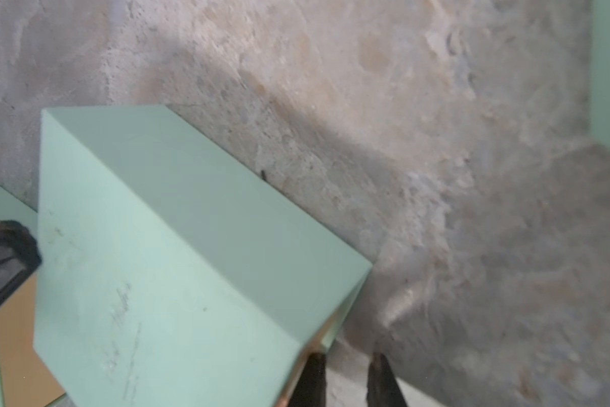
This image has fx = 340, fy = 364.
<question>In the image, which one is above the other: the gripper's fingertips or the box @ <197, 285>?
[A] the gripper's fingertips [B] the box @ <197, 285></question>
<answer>B</answer>
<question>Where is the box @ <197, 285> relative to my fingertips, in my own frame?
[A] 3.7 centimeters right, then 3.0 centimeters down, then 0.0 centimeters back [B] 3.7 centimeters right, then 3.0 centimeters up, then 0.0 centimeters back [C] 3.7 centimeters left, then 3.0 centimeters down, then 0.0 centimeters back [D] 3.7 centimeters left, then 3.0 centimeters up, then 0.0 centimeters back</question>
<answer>D</answer>
